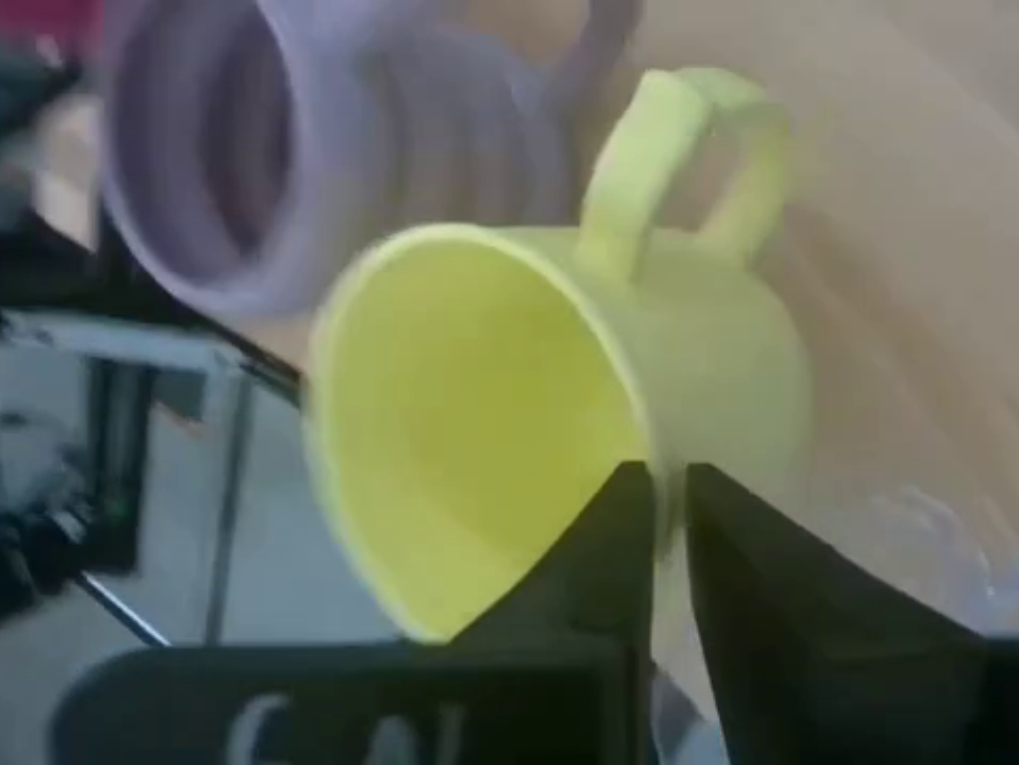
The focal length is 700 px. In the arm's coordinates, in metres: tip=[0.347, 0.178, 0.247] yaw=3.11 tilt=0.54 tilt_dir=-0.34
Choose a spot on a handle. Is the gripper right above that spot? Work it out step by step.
Handle: at (686, 98)
Spot straight below the gripper: (834, 378)
Gap right in the image ≈ -0.006 m
Gap up in the image ≈ 0.062 m
Image right, in the arm's axes = (cos(yaw), sin(yaw)) = (cos(3.11), sin(3.11)) = (-1.000, 0.032)
Image up, in the arm's axes = (-sin(yaw), cos(yaw)) = (-0.032, -1.000)
Move = gap right · image right + gap up · image up = -0.006 · (-1.000, 0.032) + 0.062 · (-0.032, -1.000) = (0.004, -0.062) m
New position = tip + move = (0.347, 0.178) + (0.004, -0.062) = (0.351, 0.116) m
Distance to move = √(0.004² + (-0.062)²) = 0.062 m
Lined up (within 0.02 m)? 0.062 ≥ 0.02, so no
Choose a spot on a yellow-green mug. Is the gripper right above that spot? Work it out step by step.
Yellow-green mug: at (508, 417)
Spot straight below the gripper: (834, 378)
Gap right in the image ≈ -0.058 m
Gap up in the image ≈ -0.002 m
Image right, in the arm's axes = (cos(yaw), sin(yaw)) = (cos(3.11), sin(3.11)) = (-1.000, 0.032)
Image up, in the arm's axes = (-sin(yaw), cos(yaw)) = (-0.032, -1.000)
Move = gap right · image right + gap up · image up = -0.058 · (-1.000, 0.032) + (-0.002) · (-0.032, -1.000) = (0.058, 0.000) m
New position = tip + move = (0.347, 0.178) + (0.058, 0.000) = (0.405, 0.178) m
Distance to move = √(0.058² + 0.000²) = 0.058 m
Lined up (within 0.02 m)? 0.058 ≥ 0.02, so no
